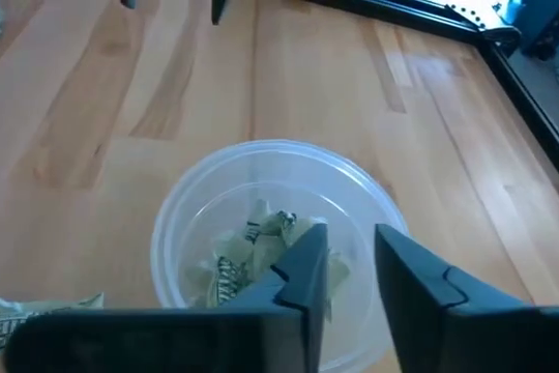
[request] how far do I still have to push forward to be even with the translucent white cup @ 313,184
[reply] 2.9 in.
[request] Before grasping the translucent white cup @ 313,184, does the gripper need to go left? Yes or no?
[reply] Yes.
